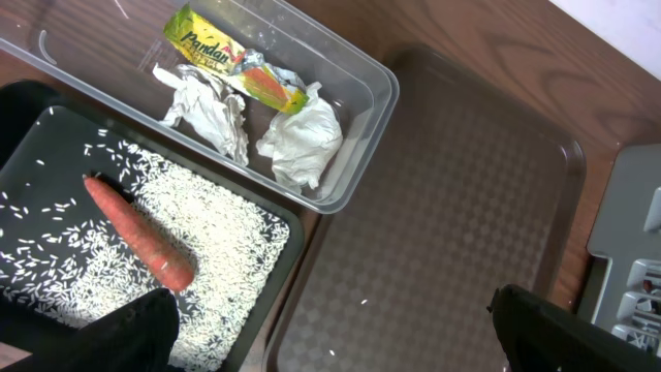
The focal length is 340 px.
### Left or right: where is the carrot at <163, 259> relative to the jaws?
left

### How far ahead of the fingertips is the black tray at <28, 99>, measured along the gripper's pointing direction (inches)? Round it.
8 inches

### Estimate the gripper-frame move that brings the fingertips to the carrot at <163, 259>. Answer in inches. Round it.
6 inches to the left, then 4 inches down, then 6 inches forward

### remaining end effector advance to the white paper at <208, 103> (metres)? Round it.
0.23 metres

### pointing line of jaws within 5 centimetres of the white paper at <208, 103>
nope

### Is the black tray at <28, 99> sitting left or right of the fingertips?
left

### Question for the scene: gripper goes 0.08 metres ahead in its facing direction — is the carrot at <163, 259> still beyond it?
yep

